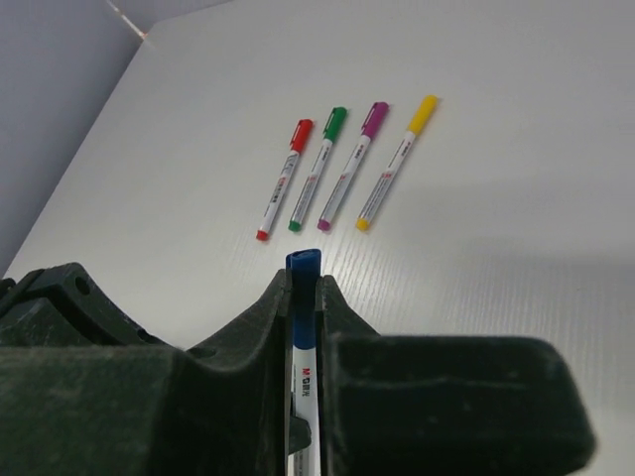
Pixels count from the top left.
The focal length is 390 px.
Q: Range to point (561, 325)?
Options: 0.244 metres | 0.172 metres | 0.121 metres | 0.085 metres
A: 0.244 metres
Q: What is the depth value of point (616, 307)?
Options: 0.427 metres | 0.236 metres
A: 0.236 metres
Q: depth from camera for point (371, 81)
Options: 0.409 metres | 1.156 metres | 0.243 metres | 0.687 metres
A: 0.409 metres
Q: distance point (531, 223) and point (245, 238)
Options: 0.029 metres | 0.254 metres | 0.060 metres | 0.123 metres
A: 0.254 metres
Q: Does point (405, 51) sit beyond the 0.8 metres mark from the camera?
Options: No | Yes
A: No
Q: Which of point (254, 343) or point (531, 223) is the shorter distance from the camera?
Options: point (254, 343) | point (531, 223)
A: point (254, 343)
